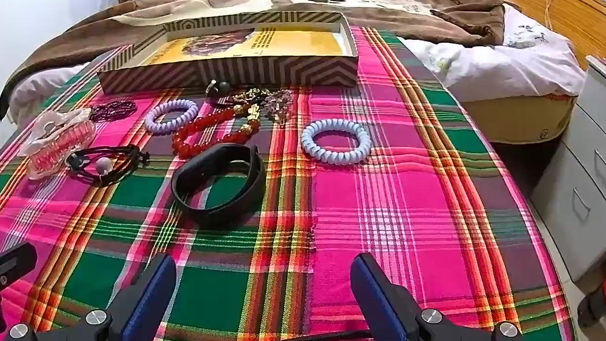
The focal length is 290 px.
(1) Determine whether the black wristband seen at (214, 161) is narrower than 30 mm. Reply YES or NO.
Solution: NO
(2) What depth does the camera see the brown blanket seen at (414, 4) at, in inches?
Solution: About 38.4 in from the camera.
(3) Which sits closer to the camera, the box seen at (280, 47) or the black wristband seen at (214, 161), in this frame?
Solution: the black wristband
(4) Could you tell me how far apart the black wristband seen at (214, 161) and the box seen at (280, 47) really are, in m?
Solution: Looks like 0.262 m.
